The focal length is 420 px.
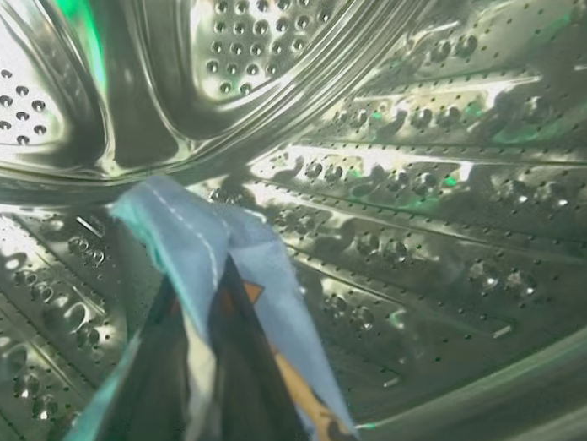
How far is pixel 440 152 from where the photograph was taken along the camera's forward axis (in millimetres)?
270

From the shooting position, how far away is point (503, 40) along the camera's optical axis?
0.819 feet

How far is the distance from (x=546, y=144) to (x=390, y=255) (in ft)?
0.32

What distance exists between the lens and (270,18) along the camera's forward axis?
0.992ft

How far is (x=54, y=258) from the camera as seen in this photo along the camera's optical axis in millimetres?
279

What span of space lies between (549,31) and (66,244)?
32.7 cm

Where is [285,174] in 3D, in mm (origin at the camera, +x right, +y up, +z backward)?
(-6, 36, -330)

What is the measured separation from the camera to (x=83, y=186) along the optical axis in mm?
327

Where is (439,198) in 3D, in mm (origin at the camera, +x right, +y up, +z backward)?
(84, 14, -264)

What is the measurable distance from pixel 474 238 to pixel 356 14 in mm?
182

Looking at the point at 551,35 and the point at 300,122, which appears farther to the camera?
the point at 300,122

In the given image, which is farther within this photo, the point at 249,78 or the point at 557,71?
the point at 249,78

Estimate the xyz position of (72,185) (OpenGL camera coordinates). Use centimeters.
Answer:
(-18.4, 2.8, -32.4)

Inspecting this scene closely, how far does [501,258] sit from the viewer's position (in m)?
0.24

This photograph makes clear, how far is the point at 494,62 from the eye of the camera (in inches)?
9.94

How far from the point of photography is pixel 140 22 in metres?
0.25

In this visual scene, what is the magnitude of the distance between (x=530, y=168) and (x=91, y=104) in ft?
0.93

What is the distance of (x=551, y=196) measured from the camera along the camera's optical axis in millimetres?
227

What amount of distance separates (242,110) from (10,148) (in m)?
0.19

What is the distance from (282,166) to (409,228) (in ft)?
0.37

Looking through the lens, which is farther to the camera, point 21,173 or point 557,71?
point 21,173
